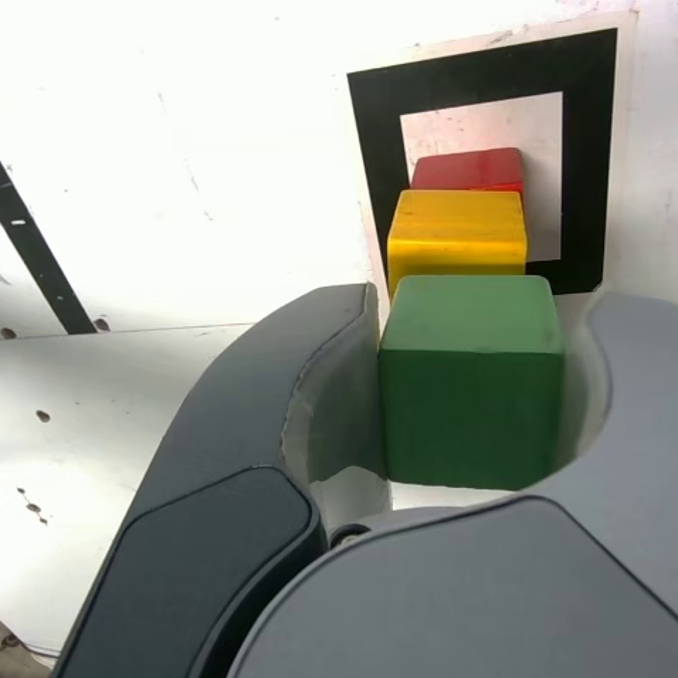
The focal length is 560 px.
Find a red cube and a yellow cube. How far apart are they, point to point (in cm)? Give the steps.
Red cube: at (494, 169), depth: about 20.5 cm
Yellow cube: at (447, 233), depth: about 15.9 cm
Difference in the image plane: about 4.0 cm
Depth difference = 20.5 - 15.9 = 4.6 cm
Total distance = sqrt(difference in the image plane^2 + depth difference^2) = sqrt(4.0^2 + 4.6^2) = 6.1 cm
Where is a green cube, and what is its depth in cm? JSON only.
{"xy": [494, 431], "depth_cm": 11.7}
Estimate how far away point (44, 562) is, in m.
0.483
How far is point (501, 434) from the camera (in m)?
0.117
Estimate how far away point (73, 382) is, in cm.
33.9
